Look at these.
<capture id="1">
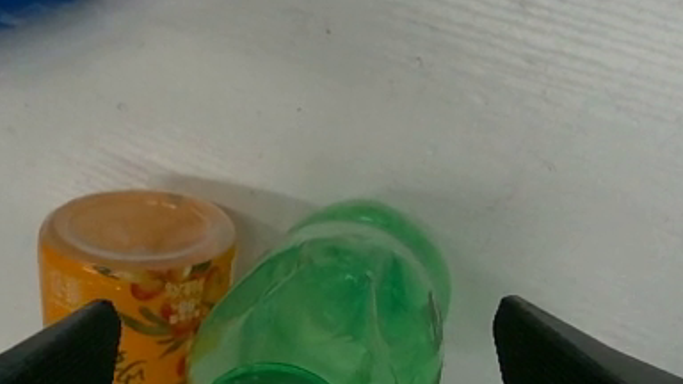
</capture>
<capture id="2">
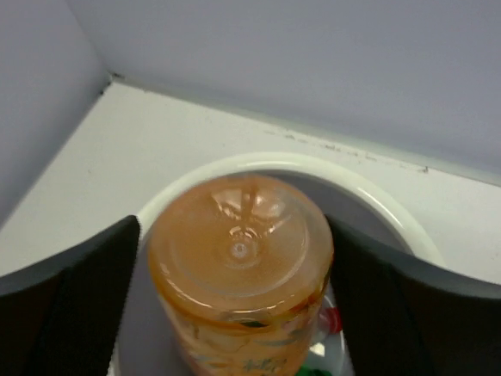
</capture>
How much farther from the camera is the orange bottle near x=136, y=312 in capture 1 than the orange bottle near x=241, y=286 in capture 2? 0.092 m
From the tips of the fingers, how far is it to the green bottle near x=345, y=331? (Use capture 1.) roughly 0.013 m
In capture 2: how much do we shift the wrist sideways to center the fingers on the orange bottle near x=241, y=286 right by 0.004 m
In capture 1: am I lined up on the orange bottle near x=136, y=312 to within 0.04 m no
